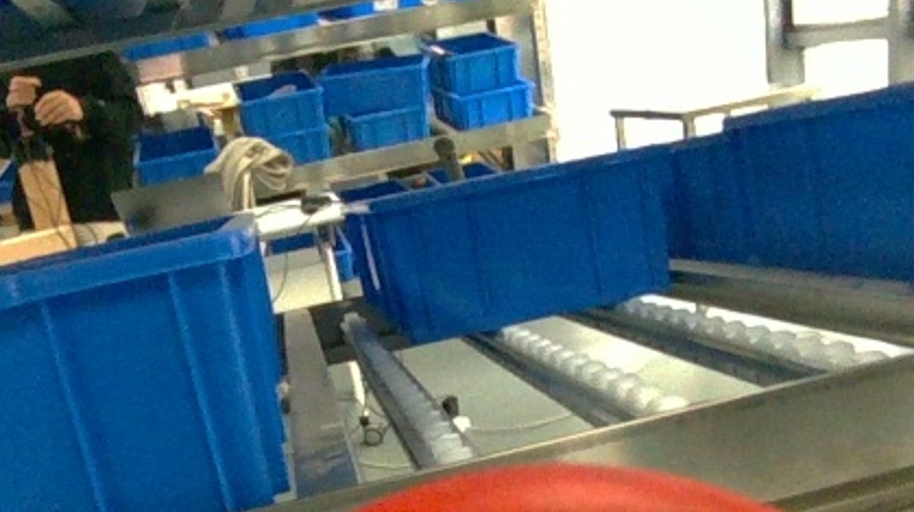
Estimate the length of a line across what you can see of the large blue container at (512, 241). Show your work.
Actual size ≈ 16.4 cm
Edges: (500, 175), (527, 318)
Apparent size = √((527 − 500)² + (318 − 175)²) = 146 px
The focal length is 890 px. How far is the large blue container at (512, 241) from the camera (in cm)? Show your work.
Depth = focal length × actual size ÷ apparent size = 890 × 16.4 ÷ 146 = 100.0 cm
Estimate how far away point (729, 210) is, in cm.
101.3
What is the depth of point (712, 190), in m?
1.034
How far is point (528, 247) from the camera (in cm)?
98.6
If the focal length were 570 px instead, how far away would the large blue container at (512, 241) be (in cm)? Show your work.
Depth = focal length × actual size ÷ apparent size = 570 × 16.4 ÷ 146 = 64.0 cm
